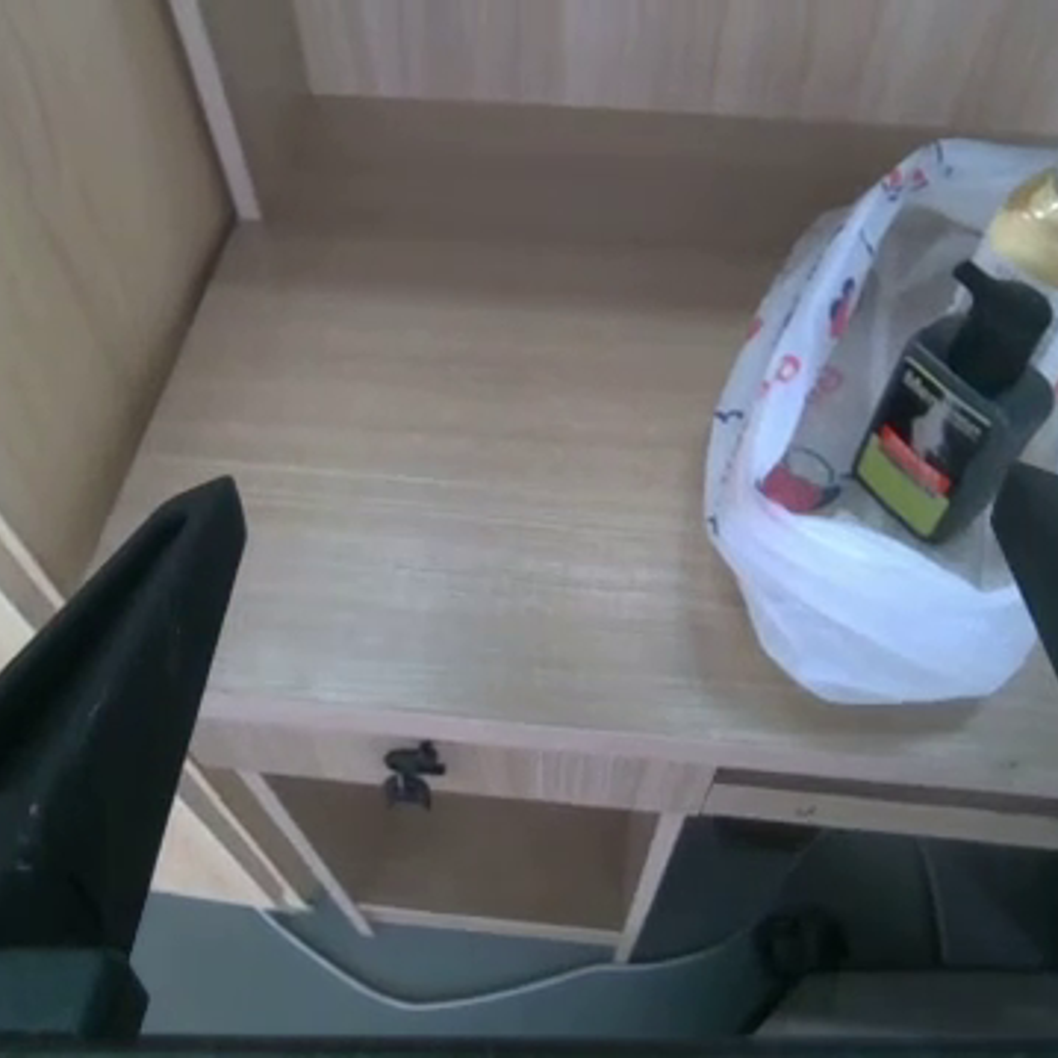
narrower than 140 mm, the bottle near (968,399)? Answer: yes
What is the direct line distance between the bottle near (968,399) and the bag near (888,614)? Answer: 104 mm
